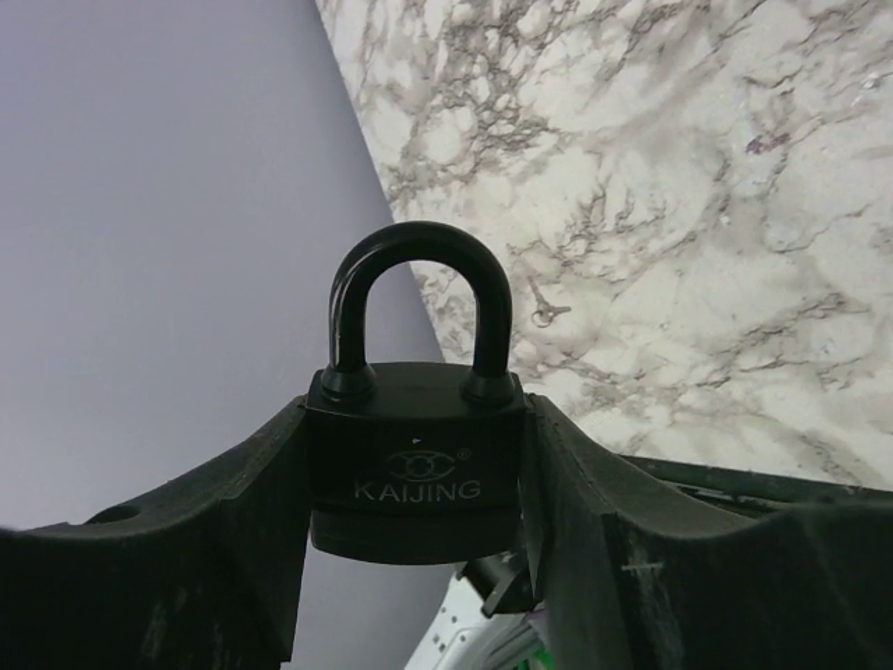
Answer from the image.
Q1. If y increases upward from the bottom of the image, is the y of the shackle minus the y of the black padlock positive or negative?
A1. positive

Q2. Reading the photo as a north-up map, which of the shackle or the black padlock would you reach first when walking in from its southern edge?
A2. the black padlock

